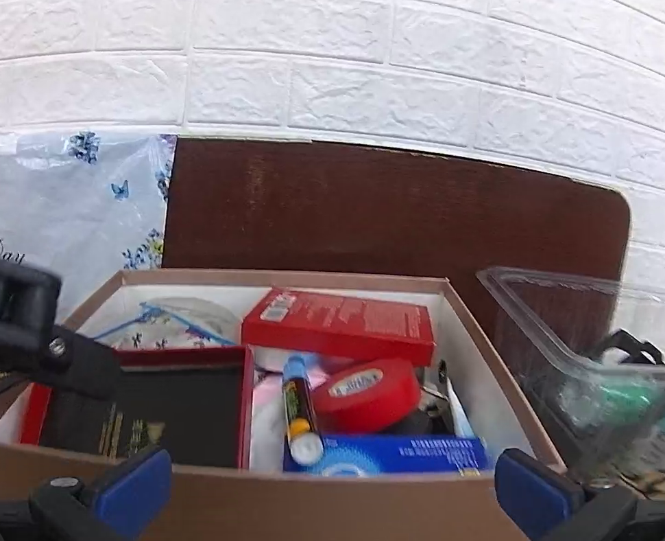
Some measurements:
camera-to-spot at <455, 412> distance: 31.4 cm
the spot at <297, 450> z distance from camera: 23.1 cm
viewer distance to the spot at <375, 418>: 27.6 cm
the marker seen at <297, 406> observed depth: 26.9 cm
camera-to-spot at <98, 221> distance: 46.2 cm
